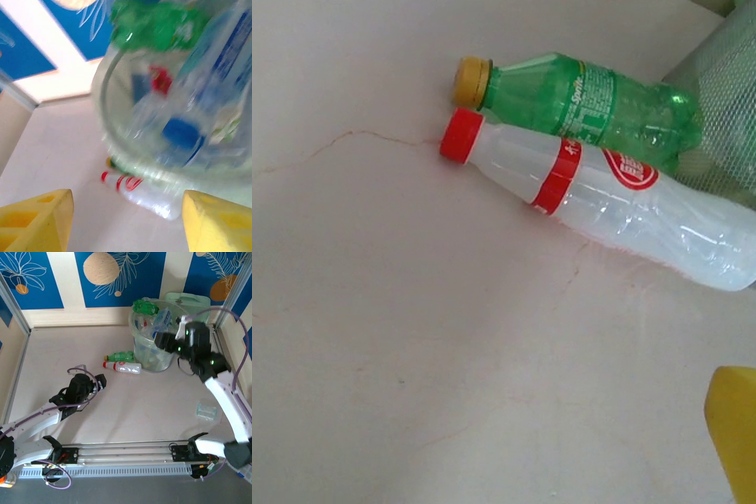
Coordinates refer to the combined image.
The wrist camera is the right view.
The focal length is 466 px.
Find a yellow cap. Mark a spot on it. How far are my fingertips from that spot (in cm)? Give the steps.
Where the fingertips would meet: pixel (474, 392), depth ≈ 9.4 cm
Yellow cap: pixel (472, 82), depth ≈ 27.9 cm
Ahead = object depth - fingertip depth = 27.9 - 9.4 = 18.5 cm
Right of the fingertips ≈ 0.2 cm
Down from the fingertips ≈ -11.8 cm
Total distance = √(ahead² + right² + down²) = √(18.5² + 0.2² + (-11.8)²) = 21.9 cm
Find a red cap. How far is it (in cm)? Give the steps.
Position in the image: (461, 136)
Edge pixels: (451, 158), (470, 110)
Size in pixels = √((470 - 451)² + (158 - 110)²) = 52 px
Actual size ≈ 2.9 cm
Depth = focal length × actual size / size in pixels = 466 × 2.9 / 52 = 26.0 cm
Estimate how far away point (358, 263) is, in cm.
23.1
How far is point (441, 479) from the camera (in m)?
0.204
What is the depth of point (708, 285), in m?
0.286
